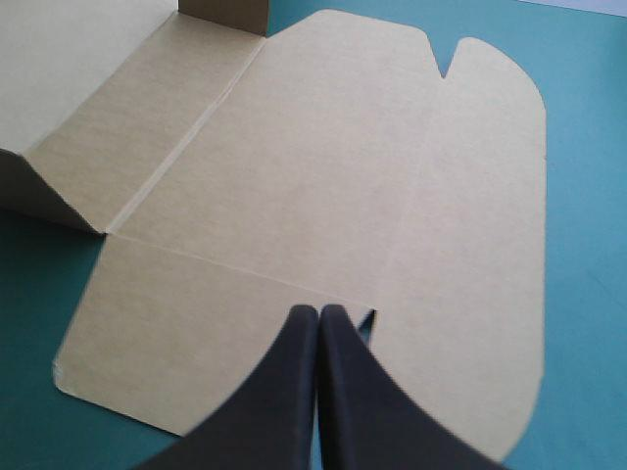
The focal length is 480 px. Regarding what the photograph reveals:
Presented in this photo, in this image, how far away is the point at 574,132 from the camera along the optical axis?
442 mm

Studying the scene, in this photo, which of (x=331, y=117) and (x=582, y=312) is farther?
(x=331, y=117)

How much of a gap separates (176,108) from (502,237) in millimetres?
284

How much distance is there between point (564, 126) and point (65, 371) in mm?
439

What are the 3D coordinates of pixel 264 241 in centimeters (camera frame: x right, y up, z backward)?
(-3.3, -2.0, -32.4)

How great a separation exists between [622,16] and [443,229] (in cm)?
49.6

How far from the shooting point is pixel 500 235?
0.346 m

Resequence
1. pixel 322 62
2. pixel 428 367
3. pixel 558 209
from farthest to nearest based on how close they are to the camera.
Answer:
1. pixel 322 62
2. pixel 558 209
3. pixel 428 367

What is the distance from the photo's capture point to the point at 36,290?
28.6 centimetres

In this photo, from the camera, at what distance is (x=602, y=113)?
0.468 meters

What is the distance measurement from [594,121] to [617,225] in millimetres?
139

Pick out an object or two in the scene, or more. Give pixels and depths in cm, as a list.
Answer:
- flat lid panel (324, 147): 40.2 cm

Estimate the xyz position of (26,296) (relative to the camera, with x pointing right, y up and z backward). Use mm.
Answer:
(-165, -49, -283)

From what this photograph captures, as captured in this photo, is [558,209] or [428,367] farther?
[558,209]

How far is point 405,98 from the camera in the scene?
46.2cm

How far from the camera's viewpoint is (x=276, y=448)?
0.208 ft

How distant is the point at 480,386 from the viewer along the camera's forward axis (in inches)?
10.44

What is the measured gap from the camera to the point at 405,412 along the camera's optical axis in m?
0.075
